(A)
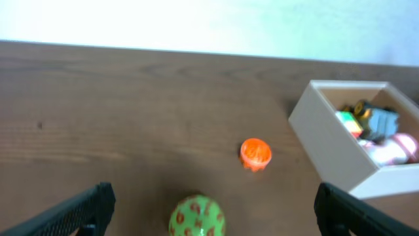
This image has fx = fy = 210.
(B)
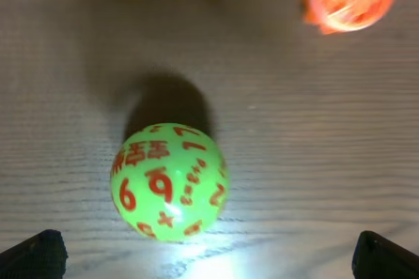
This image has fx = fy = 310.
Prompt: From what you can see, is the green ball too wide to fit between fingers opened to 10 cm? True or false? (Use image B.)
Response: false

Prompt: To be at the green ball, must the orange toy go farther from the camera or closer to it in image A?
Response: closer

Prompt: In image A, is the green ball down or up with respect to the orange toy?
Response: down

